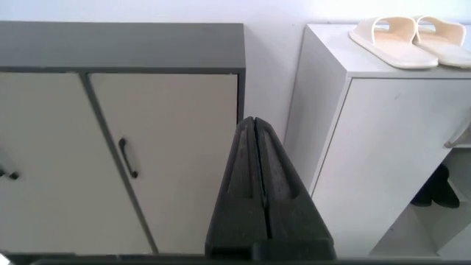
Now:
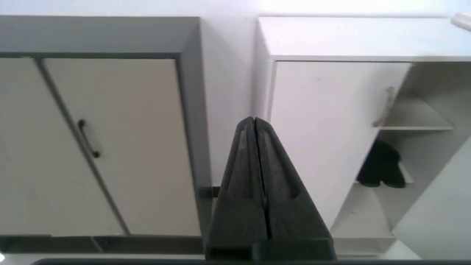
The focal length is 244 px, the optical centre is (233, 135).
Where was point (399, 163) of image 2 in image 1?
[449, 181]
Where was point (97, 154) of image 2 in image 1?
[135, 175]
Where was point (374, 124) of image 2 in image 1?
[447, 145]
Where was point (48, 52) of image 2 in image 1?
[97, 67]
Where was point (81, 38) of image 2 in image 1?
[125, 49]
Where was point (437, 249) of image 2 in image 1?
out of view
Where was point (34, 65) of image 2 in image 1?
[78, 81]
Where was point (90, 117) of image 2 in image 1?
[131, 136]
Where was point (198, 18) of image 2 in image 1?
[242, 25]
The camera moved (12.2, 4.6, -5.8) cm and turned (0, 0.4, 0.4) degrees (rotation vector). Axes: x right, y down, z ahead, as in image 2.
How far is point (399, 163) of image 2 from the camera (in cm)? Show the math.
Same point in image 1: (449, 181)
Lens distortion: small
Corrected for the turn = (449, 181) rotated by (0, -0.4, -0.4) degrees = (446, 179)
Shift in x = 446 - 399 = 47 px
Pixels from centre = 446 - 233 = 213 px
Depth = (focal length * move right - pixels from centre * move ahead) / shift = (244 * 12.2 - 213 * (-5.8)) / 47 = (2976.8 - (-1235.4)) / 47 = 4212.2 / 47 = 89.6 cm
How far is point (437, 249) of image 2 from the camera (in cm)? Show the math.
Same point in image 1: out of view, so can't triangulate
Depth by eye ≈ 80.5 cm
